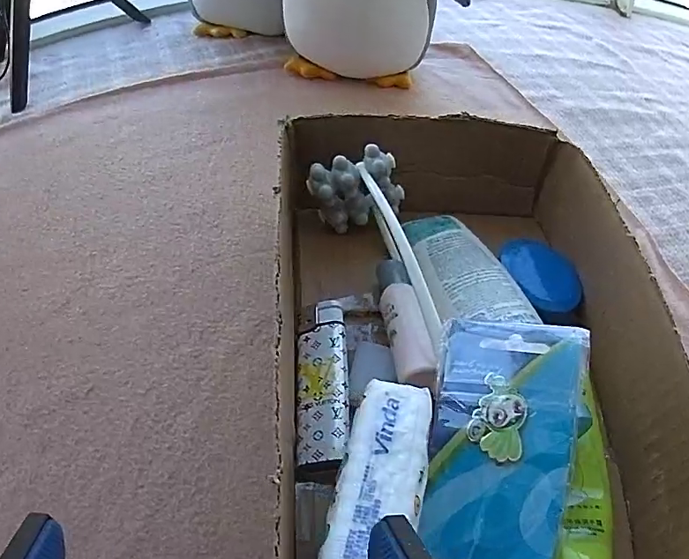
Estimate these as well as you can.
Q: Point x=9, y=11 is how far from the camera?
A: 423mm
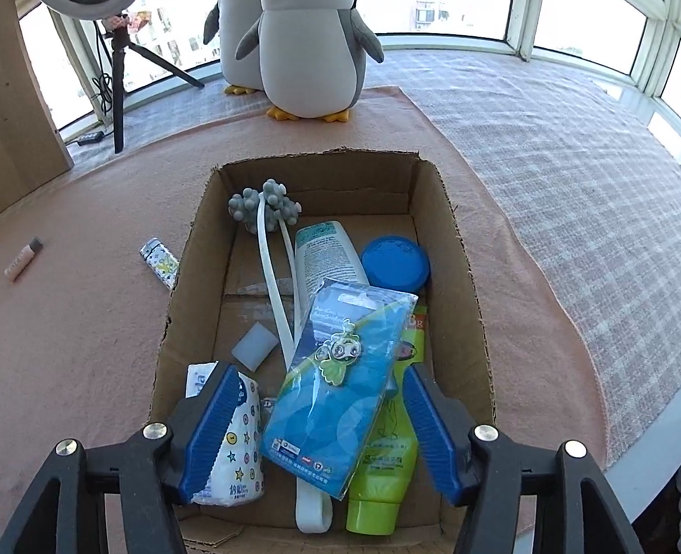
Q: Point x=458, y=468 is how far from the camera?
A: 65mm
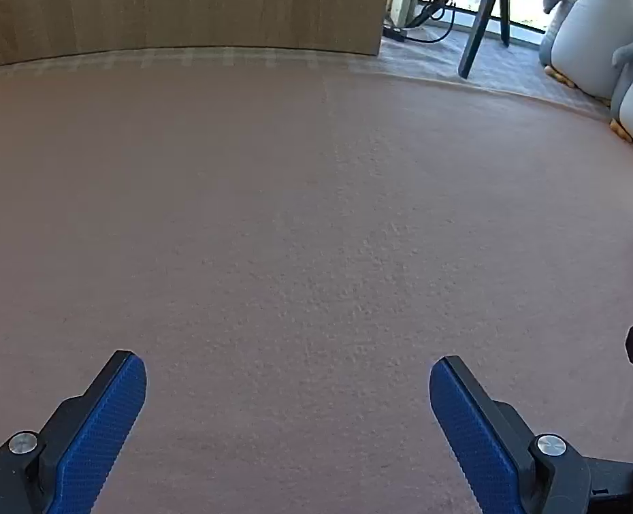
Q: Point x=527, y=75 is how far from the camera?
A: 516mm
